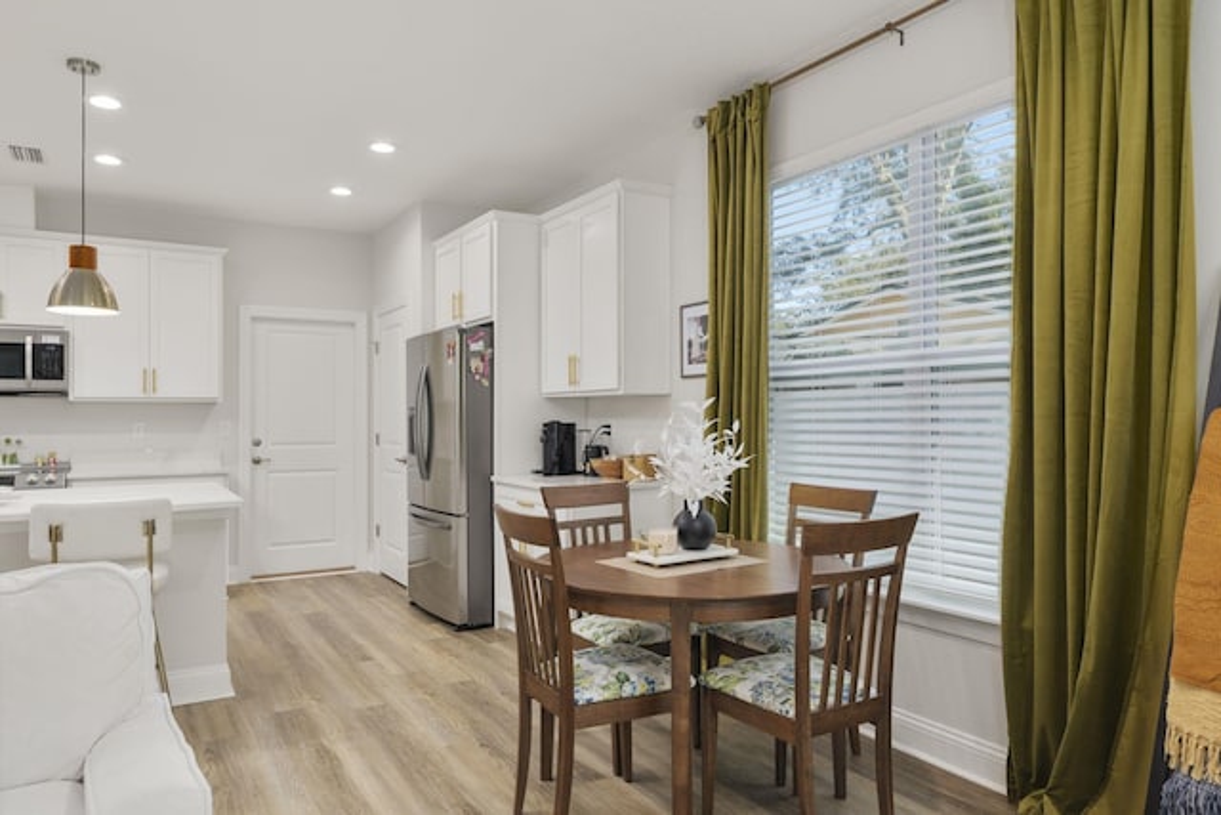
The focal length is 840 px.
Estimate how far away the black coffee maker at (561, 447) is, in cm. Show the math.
Edge pixels: (558, 420), (558, 475)
Physical size ≈ 31.8 cm
Size in pixels = 475 − 420 = 55 px
Distance from the camera = focal length × physical size / size in pixels = 840 × 31.8 / 55 = 485.7 cm
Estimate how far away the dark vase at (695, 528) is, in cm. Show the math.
Edge pixels: (699, 503), (699, 550)
Physical size ≈ 15.7 cm
Size in pixels = 550 − 503 = 47 px
Distance from the camera = focal length × physical size / size in pixels = 840 × 15.7 / 47 = 280.6 cm
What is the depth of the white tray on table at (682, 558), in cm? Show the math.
Edge pixels: (630, 560), (738, 553)
Physical size ≈ 35.2 cm
Size in pixels = √((738 − 630)² + (560 − 553)²) = 108 px
Distance from the camera = focal length × physical size / size in pixels = 840 × 35.2 / 108 = 273.8 cm
